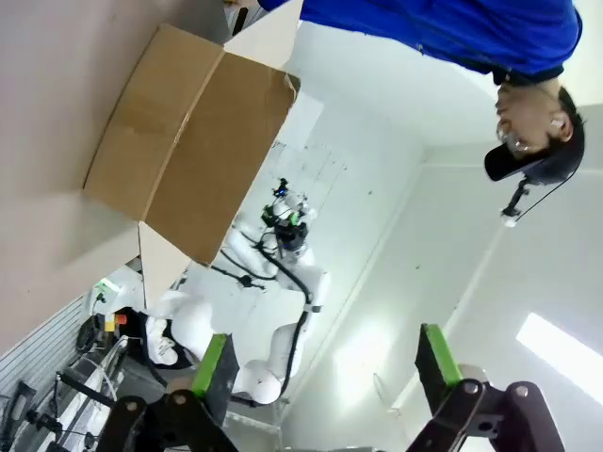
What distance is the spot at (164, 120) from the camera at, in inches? About 14.9 in
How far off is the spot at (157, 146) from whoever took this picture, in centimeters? About 38.0 cm
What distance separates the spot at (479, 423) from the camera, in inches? About 3.2 in
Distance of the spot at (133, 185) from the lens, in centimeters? About 38.7 cm
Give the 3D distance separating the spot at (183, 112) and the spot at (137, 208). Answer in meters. About 0.128 m
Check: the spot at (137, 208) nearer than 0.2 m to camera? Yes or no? No
